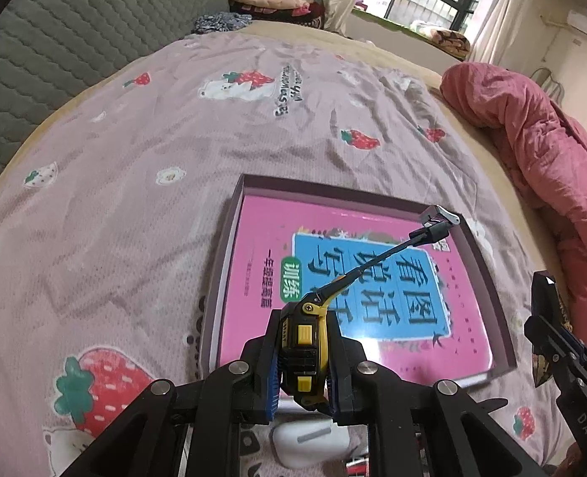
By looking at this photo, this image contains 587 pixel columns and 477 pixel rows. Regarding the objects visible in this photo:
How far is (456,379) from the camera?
7.53 inches

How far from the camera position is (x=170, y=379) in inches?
6.34

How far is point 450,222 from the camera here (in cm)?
10.9

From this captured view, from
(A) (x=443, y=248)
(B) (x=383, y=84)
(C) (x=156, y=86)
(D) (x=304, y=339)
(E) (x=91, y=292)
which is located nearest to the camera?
(D) (x=304, y=339)

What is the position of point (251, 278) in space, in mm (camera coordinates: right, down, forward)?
(-38, 36, 229)

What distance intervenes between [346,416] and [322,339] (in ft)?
0.101

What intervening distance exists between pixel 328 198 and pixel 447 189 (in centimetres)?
24.1

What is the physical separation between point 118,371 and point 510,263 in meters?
0.535

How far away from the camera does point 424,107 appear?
552 mm

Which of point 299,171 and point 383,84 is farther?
point 383,84

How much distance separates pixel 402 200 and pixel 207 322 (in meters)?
0.261

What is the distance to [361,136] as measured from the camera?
42.4cm

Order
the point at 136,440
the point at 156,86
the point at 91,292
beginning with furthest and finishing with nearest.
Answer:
the point at 156,86 > the point at 91,292 > the point at 136,440

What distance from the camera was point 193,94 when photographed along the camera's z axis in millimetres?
406

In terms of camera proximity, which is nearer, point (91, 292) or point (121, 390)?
point (121, 390)

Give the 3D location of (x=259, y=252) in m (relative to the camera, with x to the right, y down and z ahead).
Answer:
(-0.033, 0.013, 0.249)

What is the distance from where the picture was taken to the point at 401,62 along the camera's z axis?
1.111 meters

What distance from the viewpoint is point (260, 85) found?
46.8 centimetres

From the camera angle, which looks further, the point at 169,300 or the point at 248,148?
the point at 248,148

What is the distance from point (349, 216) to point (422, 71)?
55.09 inches

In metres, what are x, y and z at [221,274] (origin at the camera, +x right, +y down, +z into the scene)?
(-0.061, 0.030, 0.212)

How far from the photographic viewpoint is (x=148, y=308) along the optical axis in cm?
19.4

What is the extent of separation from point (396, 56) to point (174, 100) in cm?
143.2
